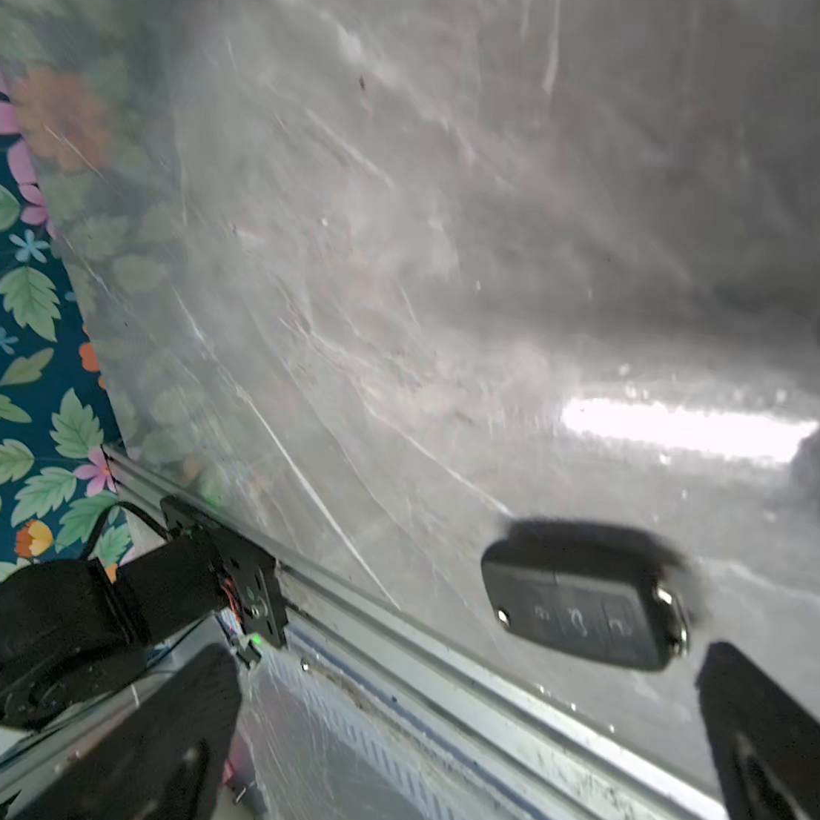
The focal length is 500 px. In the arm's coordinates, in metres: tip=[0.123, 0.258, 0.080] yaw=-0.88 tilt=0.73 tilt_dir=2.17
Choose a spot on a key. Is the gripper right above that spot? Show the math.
Key: pixel (586, 604)
Spot straight below the gripper: (628, 493)
Error right in the image: about -0.002 m
Error up in the image: about -0.029 m
Image right, in the arm's axes = (cos(yaw), sin(yaw)) = (cos(-0.88), sin(-0.88)) = (0.637, -0.771)
Image up, in the arm's axes = (-sin(yaw), cos(yaw)) = (0.771, 0.637)
Move = error right * image right + error up * image up = -0.002 * (0.637, -0.771) + (-0.029) * (0.771, 0.637) = (-0.024, -0.017) m
Target = tip + move = (0.123, 0.258) + (-0.024, -0.017) = (0.099, 0.241) m
Distance to move = sqrt((-0.024)^2 + (-0.017)^2) = 0.029 m
Lined up (within 0.02 m)? 0.029 >= 0.02, so no
